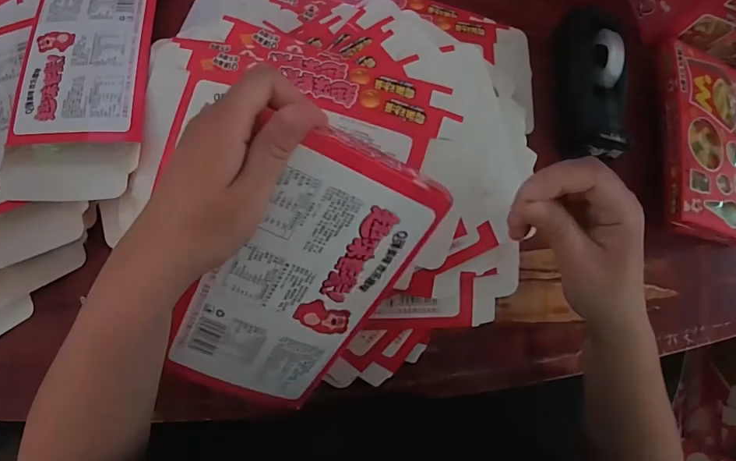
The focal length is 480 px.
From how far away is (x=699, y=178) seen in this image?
40.8 cm

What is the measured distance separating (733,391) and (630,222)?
0.98m

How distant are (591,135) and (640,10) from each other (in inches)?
8.57

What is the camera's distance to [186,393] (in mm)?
401

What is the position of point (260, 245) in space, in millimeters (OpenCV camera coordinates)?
(-63, 8, 277)

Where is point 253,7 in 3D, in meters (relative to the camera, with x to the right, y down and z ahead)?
(-0.109, -0.231, 0.444)

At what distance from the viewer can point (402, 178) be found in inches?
10.51

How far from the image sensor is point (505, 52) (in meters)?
0.45

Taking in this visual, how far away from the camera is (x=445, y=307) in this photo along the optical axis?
0.39 m

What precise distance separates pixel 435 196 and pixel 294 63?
174 mm

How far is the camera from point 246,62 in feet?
1.21

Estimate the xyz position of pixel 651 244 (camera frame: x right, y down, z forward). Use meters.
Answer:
(0.335, 0.008, 0.493)

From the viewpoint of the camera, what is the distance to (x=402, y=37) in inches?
14.43

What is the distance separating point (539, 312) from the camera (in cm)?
42.8

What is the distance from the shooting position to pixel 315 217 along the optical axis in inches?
10.65

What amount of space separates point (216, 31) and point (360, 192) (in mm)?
228

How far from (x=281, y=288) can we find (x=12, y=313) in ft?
1.07

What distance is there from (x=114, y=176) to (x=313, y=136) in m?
0.22
